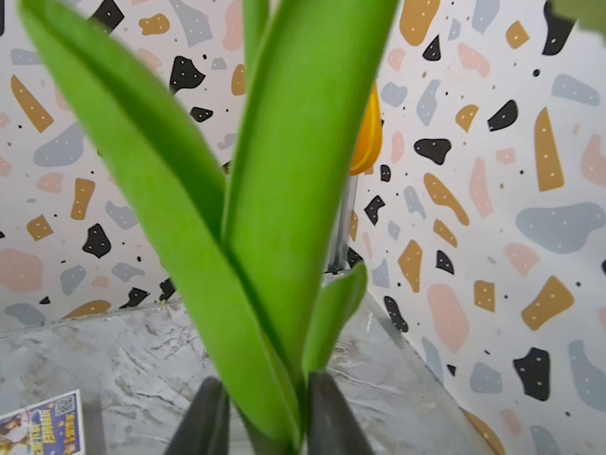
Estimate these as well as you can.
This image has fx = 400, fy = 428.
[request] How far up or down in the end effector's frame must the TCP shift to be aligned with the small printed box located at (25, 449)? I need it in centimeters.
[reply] 22.8 down
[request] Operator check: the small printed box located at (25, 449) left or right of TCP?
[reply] left
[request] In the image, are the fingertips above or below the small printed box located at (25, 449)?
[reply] above
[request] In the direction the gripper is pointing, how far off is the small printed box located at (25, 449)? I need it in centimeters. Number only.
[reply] 11.8
